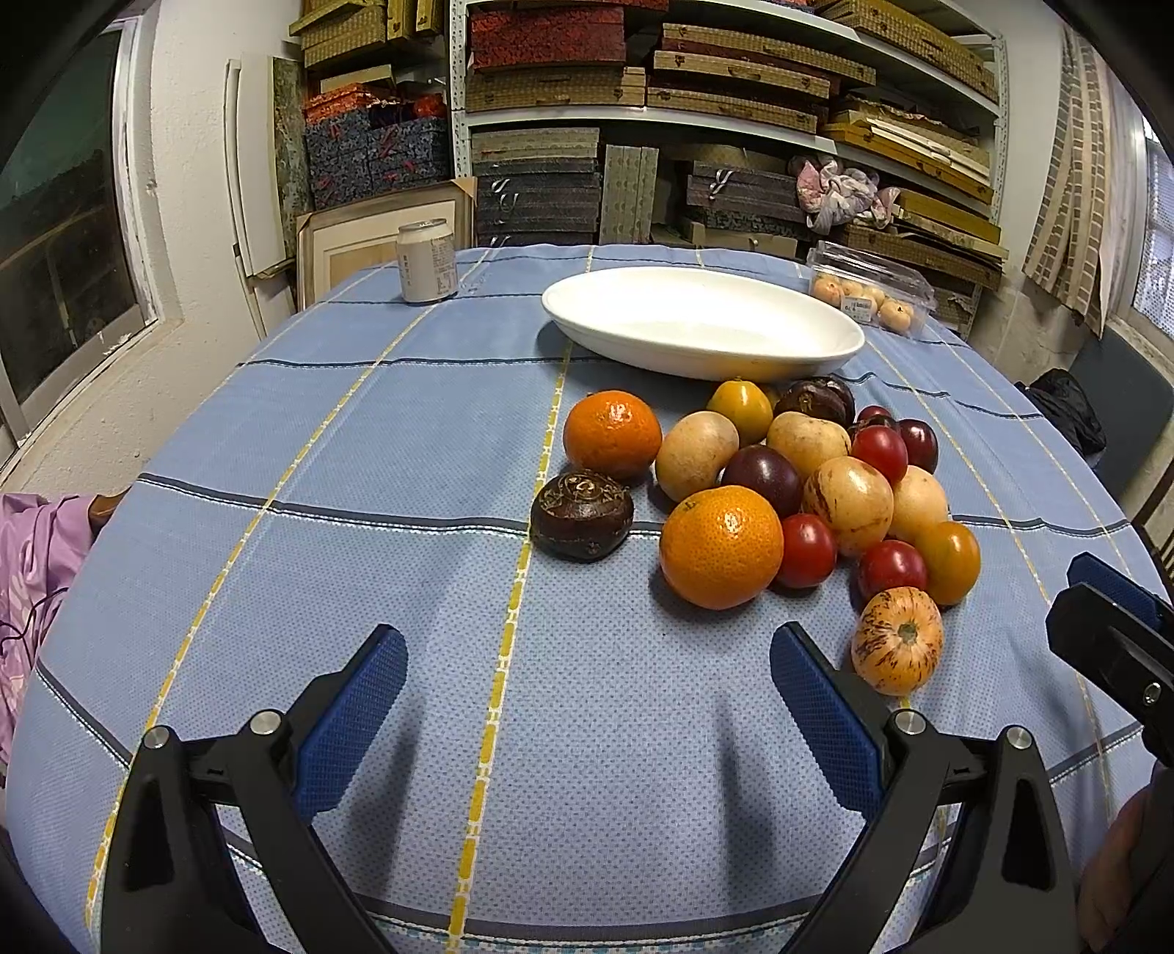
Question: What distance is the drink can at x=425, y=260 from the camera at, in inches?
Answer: 15.8

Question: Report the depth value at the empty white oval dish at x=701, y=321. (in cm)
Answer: 37.0

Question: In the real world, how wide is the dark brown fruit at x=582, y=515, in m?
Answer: 0.042

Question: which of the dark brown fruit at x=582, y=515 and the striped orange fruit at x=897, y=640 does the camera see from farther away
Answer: dark brown fruit

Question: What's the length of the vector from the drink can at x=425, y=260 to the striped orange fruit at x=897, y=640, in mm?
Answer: 494

